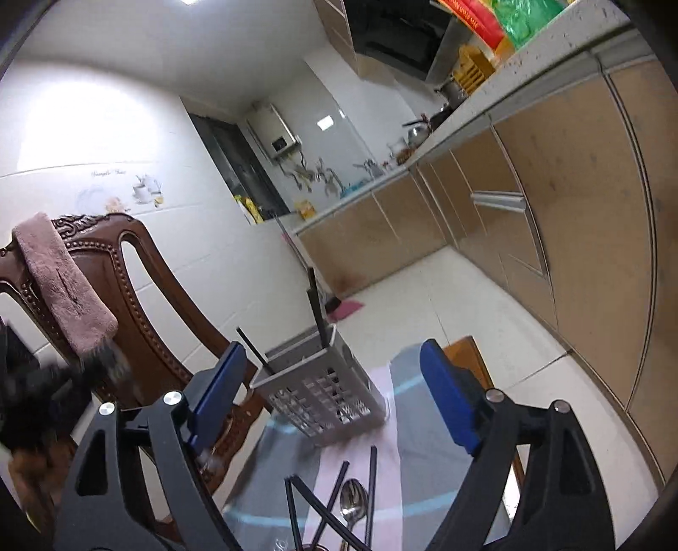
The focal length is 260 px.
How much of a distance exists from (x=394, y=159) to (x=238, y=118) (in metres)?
1.89

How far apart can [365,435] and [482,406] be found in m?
0.33

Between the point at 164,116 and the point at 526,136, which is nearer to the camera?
the point at 526,136

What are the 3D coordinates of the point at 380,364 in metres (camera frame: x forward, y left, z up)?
(1.241, -0.223, -0.447)

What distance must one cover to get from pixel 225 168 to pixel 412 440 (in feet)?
7.64

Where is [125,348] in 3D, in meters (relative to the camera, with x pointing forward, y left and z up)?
(0.305, 0.338, -0.117)

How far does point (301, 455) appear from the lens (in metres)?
0.36

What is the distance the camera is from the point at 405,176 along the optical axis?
203.2 cm

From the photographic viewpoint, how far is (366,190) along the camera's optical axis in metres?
2.13

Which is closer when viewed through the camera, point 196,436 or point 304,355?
point 196,436

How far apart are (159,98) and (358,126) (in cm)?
172.9

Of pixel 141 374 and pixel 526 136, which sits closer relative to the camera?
pixel 141 374

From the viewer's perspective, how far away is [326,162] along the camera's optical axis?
2582mm

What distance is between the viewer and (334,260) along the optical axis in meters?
2.39

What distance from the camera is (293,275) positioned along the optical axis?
1.91 meters

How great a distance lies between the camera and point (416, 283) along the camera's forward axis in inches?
73.89

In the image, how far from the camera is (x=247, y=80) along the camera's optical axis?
1946 mm

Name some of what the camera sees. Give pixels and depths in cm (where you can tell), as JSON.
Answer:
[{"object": "grey perforated plastic utensil basket", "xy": [326, 394], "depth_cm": 33.0}, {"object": "steel spoon", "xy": [354, 507]}]
